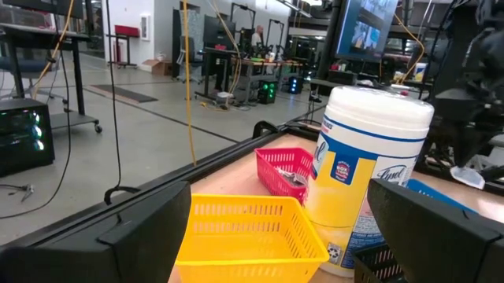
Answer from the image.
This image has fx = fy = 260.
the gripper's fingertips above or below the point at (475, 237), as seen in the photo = above
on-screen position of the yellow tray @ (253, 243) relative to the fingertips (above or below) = below
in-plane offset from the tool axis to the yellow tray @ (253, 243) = left: 0.5 inches; down: 6.9 inches
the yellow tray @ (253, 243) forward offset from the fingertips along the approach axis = 6.6 inches
